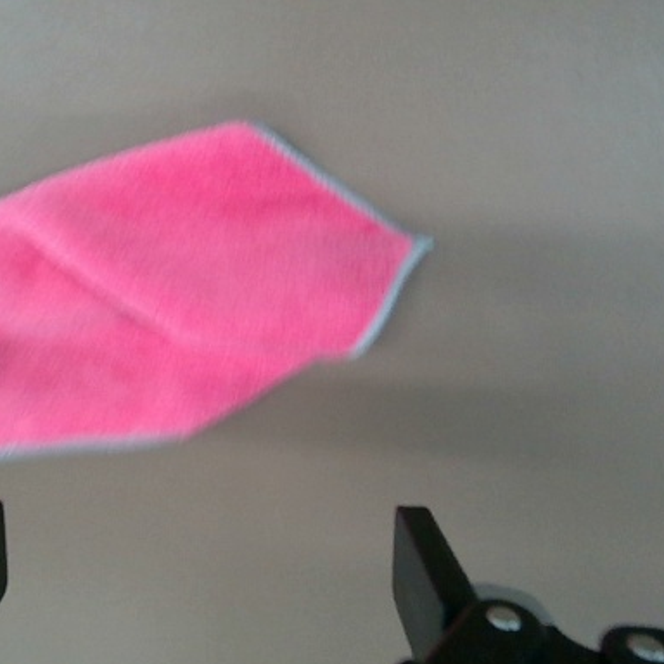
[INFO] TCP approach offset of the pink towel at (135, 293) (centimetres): 14.8
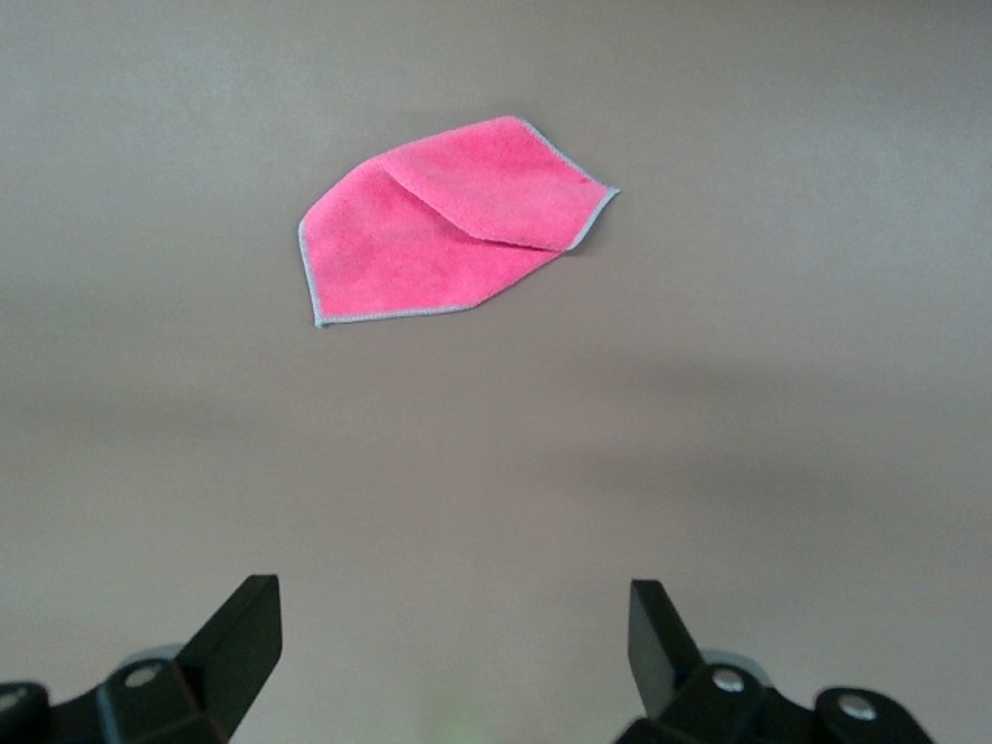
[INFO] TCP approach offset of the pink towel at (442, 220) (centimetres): 35.9
